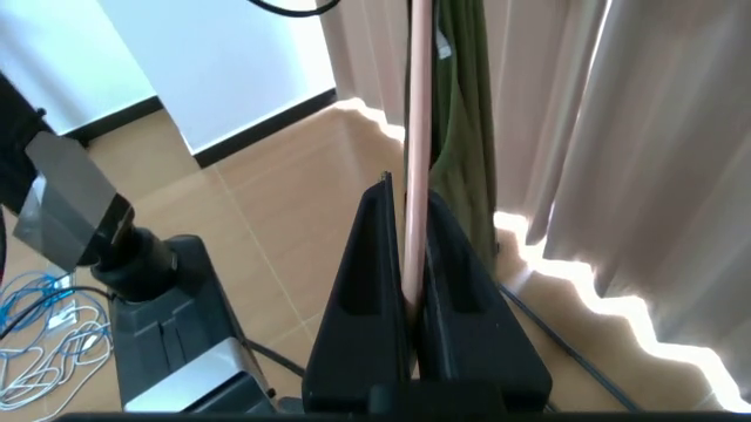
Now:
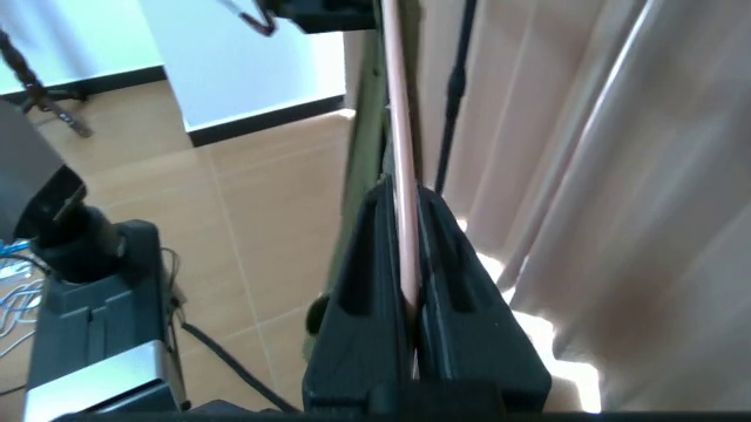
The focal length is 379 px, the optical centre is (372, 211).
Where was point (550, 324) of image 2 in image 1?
[588, 265]
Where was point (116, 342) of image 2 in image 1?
[193, 347]
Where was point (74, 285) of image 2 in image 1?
[138, 304]
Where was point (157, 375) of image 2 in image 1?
[240, 368]
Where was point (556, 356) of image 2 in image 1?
[600, 294]
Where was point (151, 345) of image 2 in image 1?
[227, 342]
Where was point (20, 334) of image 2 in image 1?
[82, 376]
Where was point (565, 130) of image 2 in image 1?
[570, 68]
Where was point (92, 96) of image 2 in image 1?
[93, 141]
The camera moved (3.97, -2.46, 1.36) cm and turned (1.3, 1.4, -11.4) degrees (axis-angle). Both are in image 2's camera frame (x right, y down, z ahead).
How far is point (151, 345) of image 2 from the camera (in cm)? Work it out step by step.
Same point in image 1: (227, 342)
Lens distortion: small
With the camera's turn undone = (227, 342) rotated by (-1.3, -1.4, 11.4) degrees = (191, 320)
Shift in x = 191 - 151 = 40 px
Pixels from centre = 191 - 372 = -181 px
Depth = (focal length * move right - pixels from centre * move ahead) / shift = (379 * 3.97 - (-181) * 1.36) / 40 = (1504.63 - (-246.16)) / 40 = 1750.79 / 40 = 43.8 cm
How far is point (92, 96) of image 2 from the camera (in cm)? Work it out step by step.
Same point in image 1: (93, 141)
Lens distortion: small
With the camera's turn undone = (93, 141) rotated by (-1.3, -1.4, 11.4) degrees = (99, 93)
Shift in x = 99 - 92 = 7 px, too small to triangulate
Depth by eye ~ 223.3 cm
